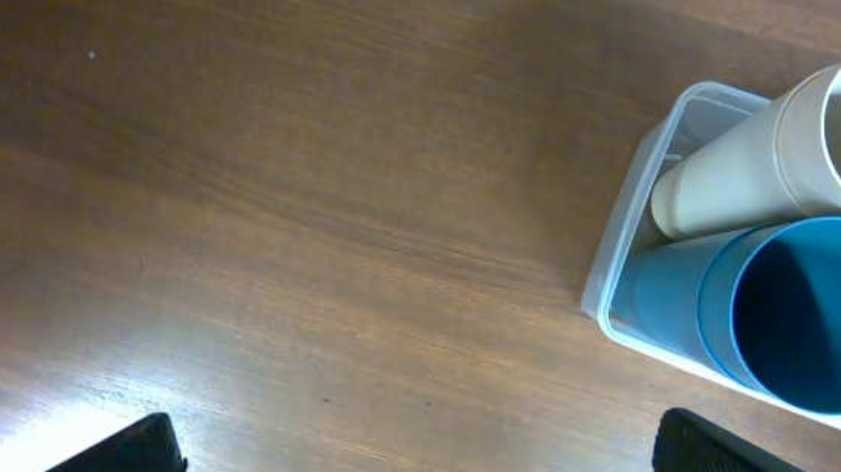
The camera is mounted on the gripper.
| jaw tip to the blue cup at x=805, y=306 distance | 29.4 cm. |
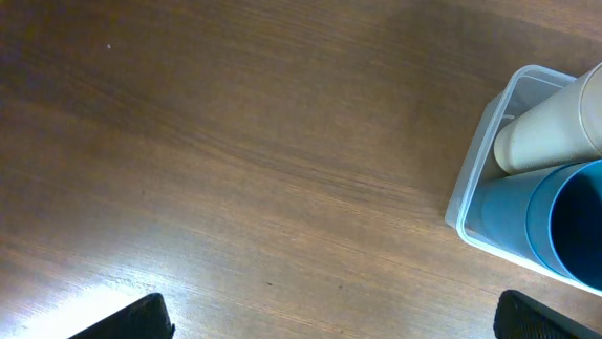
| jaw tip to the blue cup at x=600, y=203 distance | 28.9 cm. |
